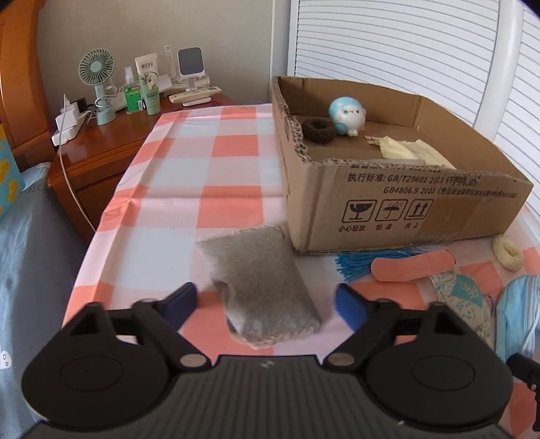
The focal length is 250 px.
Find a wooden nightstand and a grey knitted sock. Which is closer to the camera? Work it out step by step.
Wooden nightstand: pixel (101, 149), depth ≈ 42.0 cm
Grey knitted sock: pixel (263, 277), depth ≈ 14.2 cm
Depths: 14.2 < 42.0
Closer to the camera: grey knitted sock
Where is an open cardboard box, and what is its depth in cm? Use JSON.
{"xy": [405, 209], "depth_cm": 15.1}
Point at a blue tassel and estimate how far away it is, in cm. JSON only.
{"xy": [358, 265], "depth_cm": 17.1}
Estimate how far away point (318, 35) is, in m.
0.638
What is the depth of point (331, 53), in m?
0.631
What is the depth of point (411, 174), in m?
0.129
